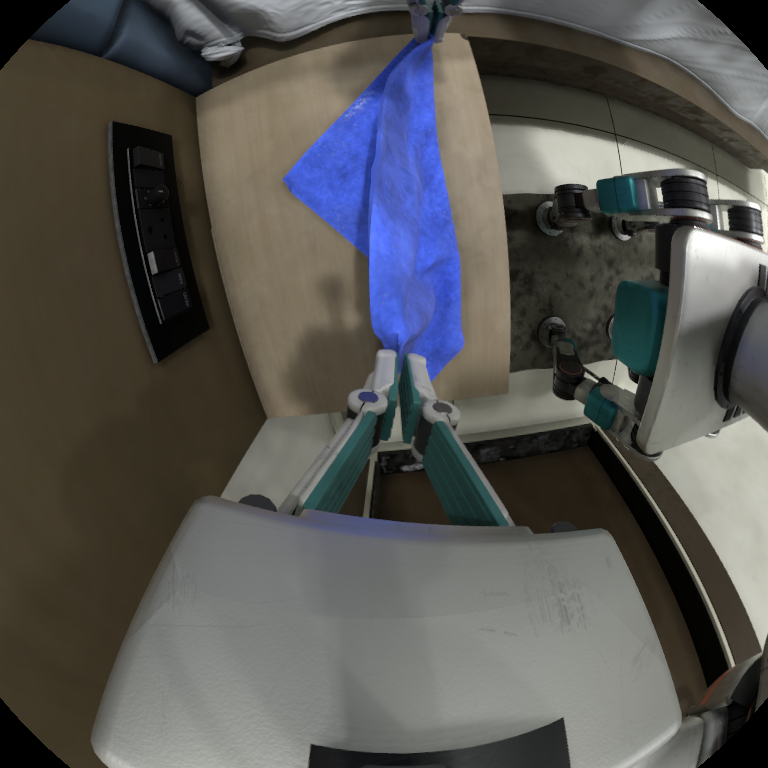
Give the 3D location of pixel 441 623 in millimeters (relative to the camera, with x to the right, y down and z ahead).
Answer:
(9, 36, 35)

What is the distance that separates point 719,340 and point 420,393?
0.426 m

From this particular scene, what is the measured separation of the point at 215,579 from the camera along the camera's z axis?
1.35 inches

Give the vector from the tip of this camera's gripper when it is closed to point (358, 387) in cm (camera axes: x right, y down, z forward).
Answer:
(-4.4, 0.7, 24.5)

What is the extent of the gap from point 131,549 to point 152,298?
0.227 meters

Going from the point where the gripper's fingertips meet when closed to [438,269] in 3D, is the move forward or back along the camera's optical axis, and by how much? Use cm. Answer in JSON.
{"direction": "forward", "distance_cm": 14.3}

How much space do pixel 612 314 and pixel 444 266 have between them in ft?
2.528

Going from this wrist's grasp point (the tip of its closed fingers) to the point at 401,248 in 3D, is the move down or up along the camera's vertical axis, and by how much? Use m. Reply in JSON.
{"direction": "up", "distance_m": 0.089}

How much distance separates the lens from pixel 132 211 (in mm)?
174

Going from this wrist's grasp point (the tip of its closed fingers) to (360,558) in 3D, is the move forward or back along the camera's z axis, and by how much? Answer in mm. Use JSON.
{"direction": "back", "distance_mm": 128}

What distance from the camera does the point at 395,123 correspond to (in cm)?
19.4

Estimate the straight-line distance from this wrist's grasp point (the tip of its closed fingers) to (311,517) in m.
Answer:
0.122

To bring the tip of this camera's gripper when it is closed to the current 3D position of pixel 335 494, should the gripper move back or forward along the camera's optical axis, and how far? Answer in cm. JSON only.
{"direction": "back", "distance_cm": 8.5}

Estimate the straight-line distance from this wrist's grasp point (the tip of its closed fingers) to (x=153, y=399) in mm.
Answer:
232

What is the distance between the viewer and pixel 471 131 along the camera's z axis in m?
0.251

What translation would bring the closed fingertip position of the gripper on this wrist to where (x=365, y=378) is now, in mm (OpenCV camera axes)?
(-34, -6, 238)

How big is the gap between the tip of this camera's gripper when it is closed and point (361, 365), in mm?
233

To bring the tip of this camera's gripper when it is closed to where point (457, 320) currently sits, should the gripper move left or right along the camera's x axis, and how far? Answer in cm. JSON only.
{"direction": "right", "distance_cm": 7.9}

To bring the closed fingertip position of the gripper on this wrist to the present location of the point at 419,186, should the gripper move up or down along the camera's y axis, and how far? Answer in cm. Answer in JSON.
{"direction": "up", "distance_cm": 18.7}

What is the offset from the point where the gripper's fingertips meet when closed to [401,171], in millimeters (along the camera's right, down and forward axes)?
(7, -182, 41)
